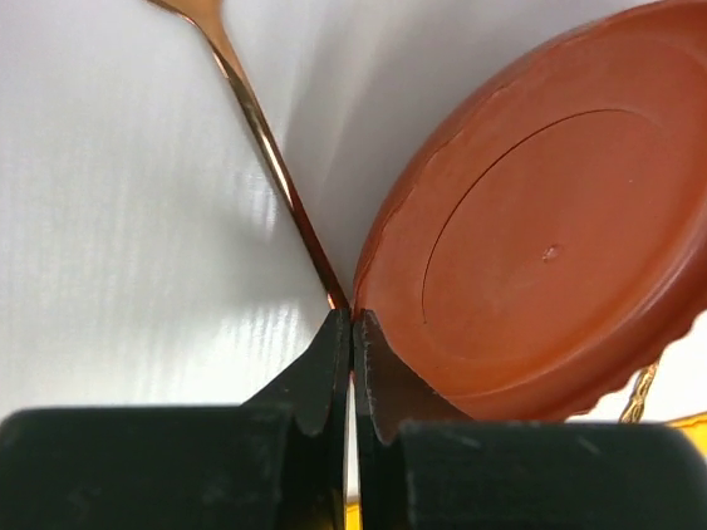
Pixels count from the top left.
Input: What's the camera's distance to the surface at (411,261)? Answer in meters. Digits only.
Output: 0.156
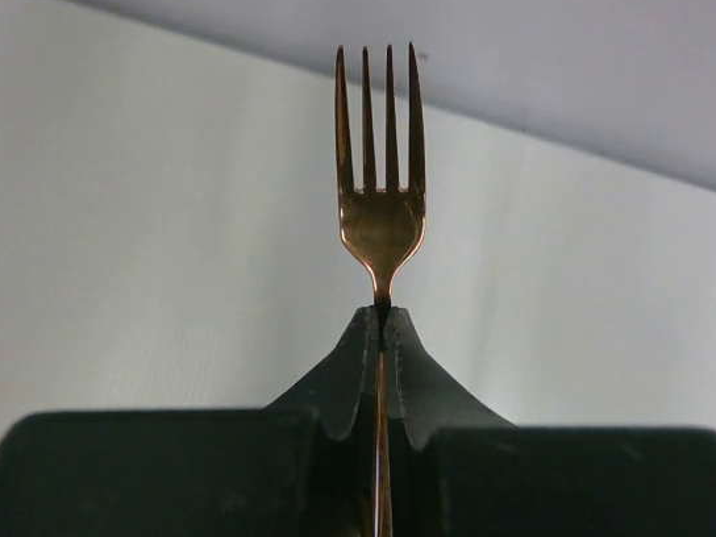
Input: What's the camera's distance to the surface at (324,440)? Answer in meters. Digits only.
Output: 0.041
